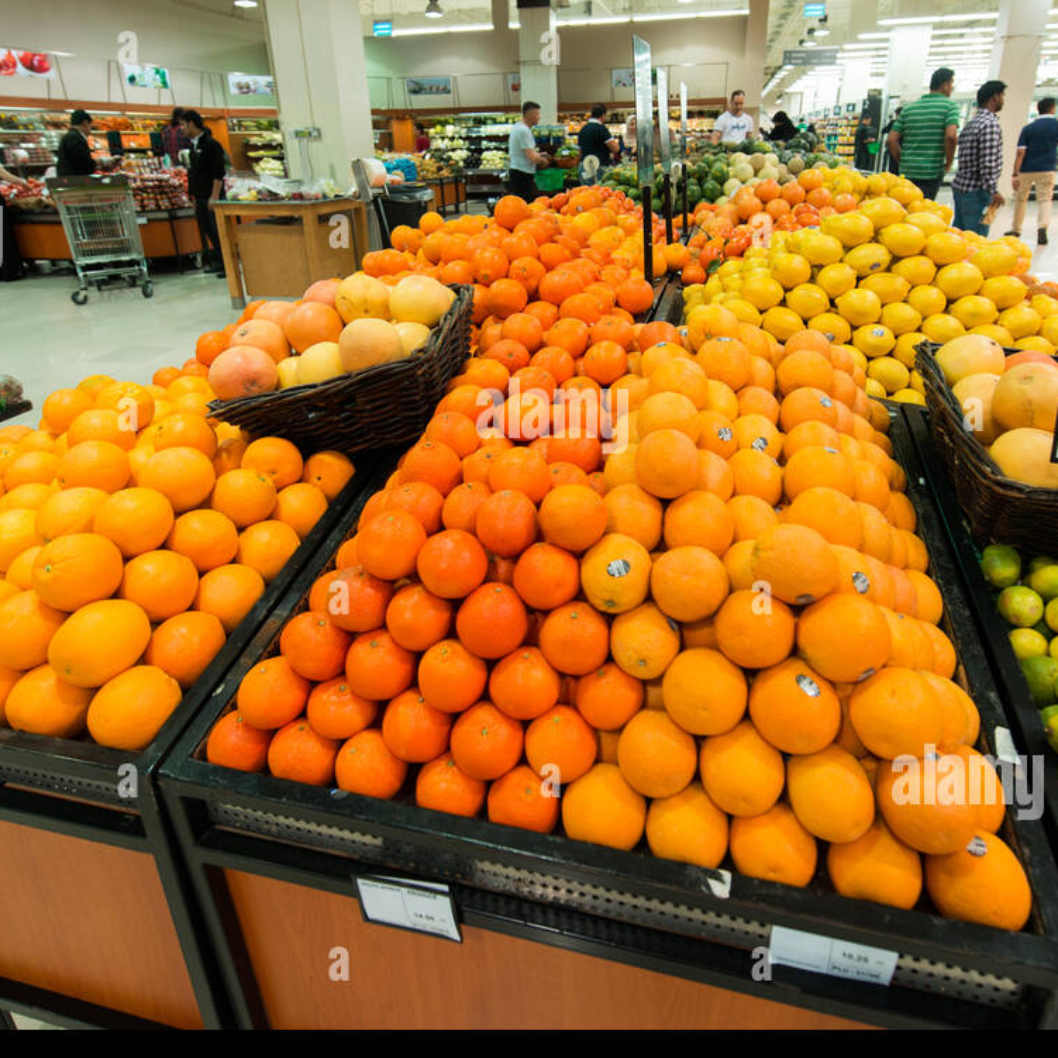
Query: Please determine how far apart the pile of oranges at pixel (654, 624) and the produce shelf at pixel (599, 896) are. Use cm.
Result: 25.4 cm
Query: Not the length, the width: how wide is the pile of oranges at pixel (654, 624)? Use cm.
Result: 63.8 cm
